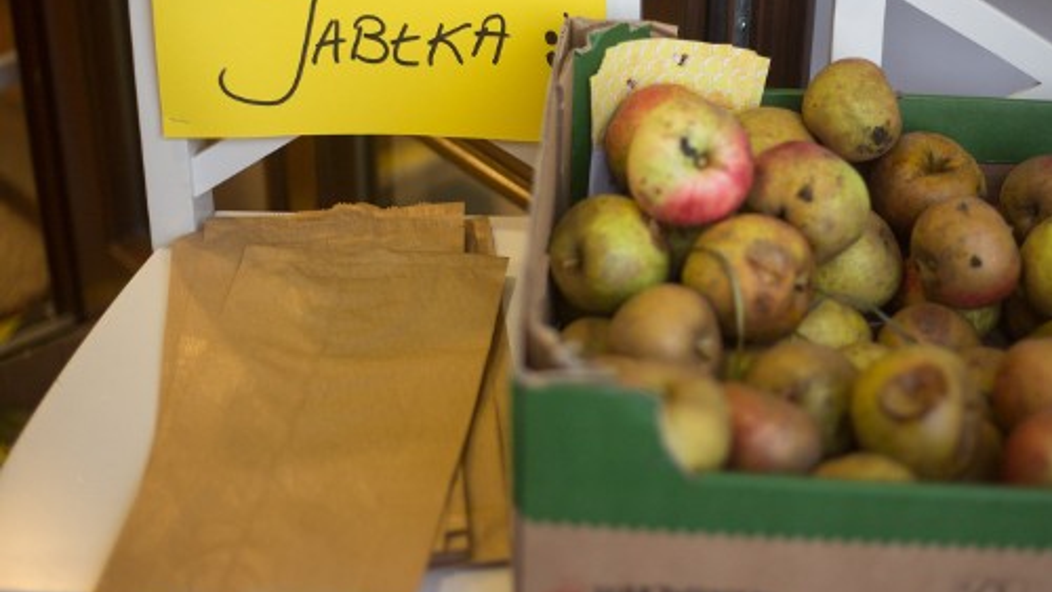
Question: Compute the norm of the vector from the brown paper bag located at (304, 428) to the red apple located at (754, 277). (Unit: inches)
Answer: about 10.8 in

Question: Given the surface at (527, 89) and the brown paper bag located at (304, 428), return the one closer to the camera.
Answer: the brown paper bag located at (304, 428)

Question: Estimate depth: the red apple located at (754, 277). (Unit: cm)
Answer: about 116.3 cm

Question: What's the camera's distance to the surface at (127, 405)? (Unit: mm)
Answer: about 1259 mm

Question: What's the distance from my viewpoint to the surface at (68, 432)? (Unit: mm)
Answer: about 1239 mm

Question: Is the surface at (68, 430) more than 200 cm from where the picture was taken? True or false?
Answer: false

